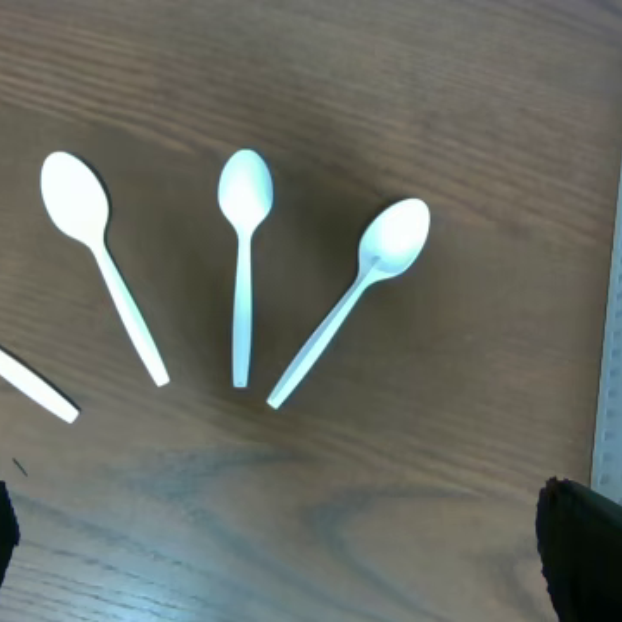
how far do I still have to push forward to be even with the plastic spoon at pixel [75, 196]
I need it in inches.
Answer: about 11.4 in
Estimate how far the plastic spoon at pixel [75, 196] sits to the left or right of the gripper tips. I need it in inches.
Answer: 5.0 in left
